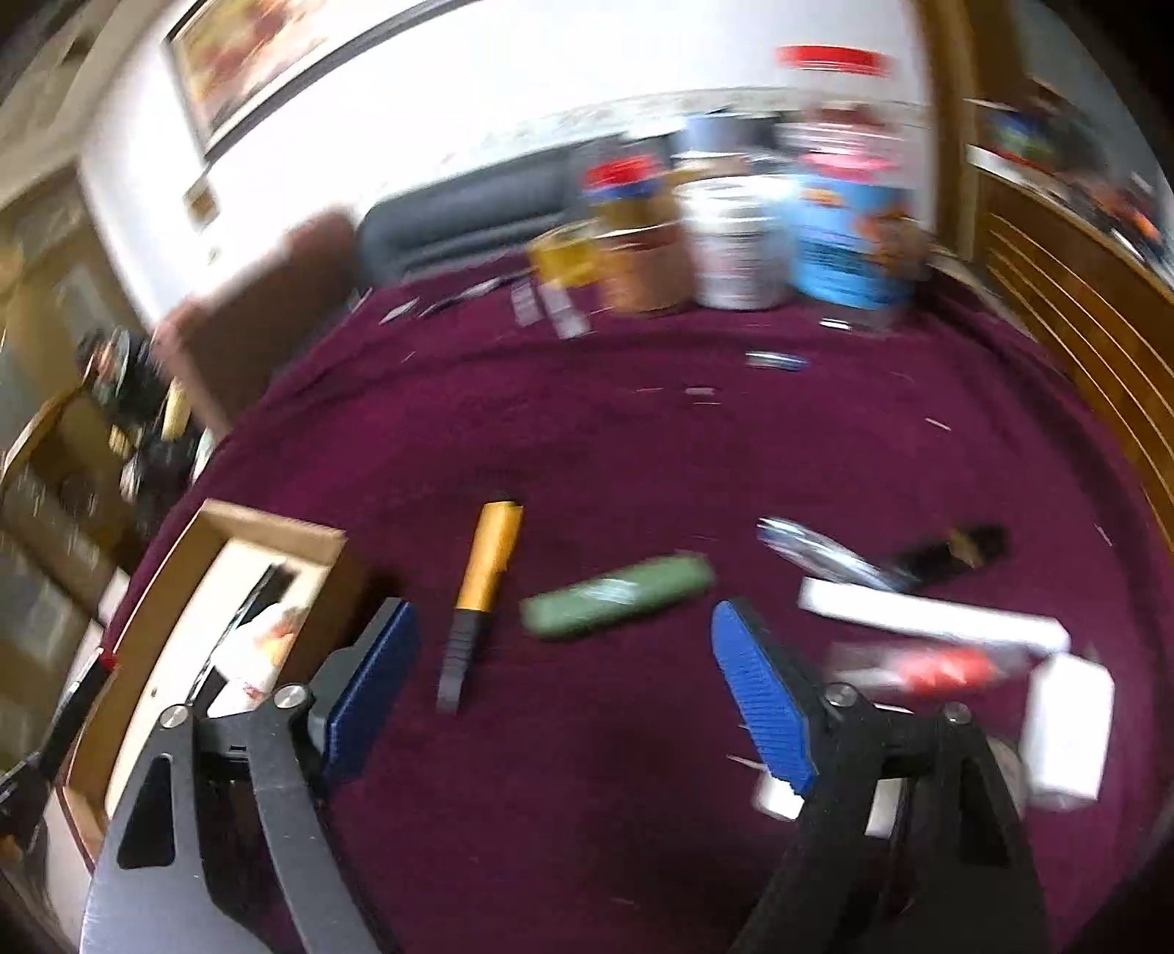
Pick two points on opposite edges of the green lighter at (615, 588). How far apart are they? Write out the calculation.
Real size ~ 2.2 cm
Edge pixels: (610, 572), (625, 619)
Apparent size = sqrt((625 - 610)**2 + (619 - 572)**2) = 49 px
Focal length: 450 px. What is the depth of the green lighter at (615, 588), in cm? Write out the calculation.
Distance from the camera = focal length * real size / apparent size = 450 * 2.2 / 49 = 20.2 cm
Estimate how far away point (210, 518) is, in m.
0.285
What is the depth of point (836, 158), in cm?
20.2
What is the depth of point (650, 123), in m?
1.082
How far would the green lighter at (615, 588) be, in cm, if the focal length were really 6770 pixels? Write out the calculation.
Distance from the camera = focal length * real size / apparent size = 6770 * 2.2 / 49 = 304.0 cm
